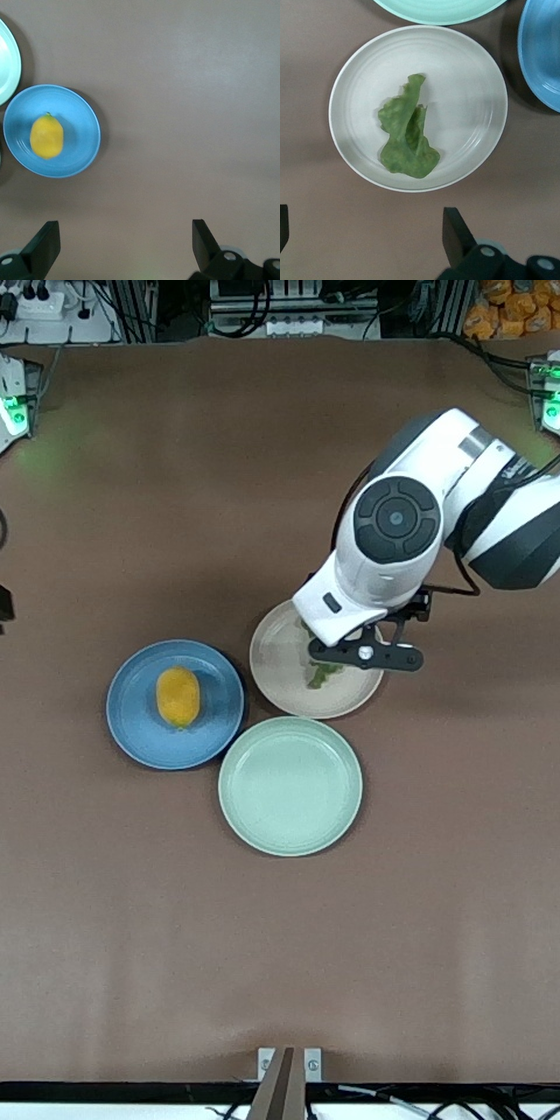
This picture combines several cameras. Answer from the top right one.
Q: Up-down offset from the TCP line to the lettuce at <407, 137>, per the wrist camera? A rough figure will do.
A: 0.03 meters up.
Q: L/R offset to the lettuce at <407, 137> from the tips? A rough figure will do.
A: 0.04 meters right.
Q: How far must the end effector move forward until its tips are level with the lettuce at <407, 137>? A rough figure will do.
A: Around 0.13 meters.
